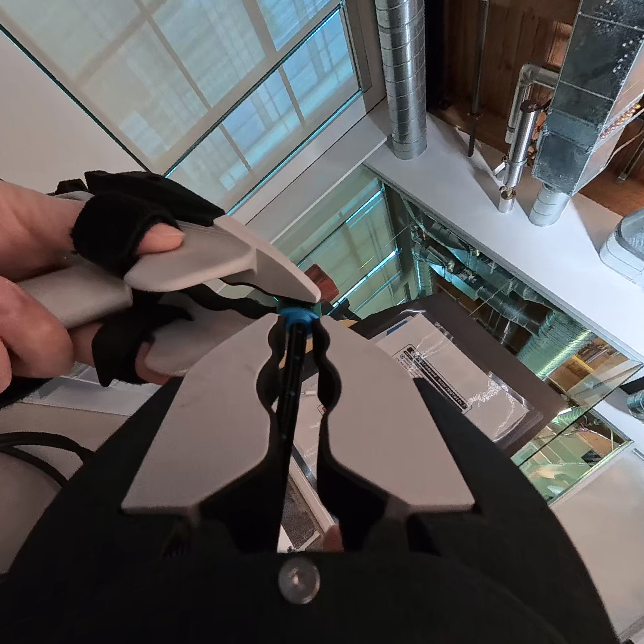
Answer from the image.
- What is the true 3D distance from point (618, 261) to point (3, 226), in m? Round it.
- 3.20 m
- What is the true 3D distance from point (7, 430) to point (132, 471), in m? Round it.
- 0.36 m
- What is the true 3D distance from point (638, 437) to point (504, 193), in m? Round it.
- 2.51 m
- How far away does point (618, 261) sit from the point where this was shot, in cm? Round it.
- 249 cm
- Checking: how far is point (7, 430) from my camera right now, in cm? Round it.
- 31 cm
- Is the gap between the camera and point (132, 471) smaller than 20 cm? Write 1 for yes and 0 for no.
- 1
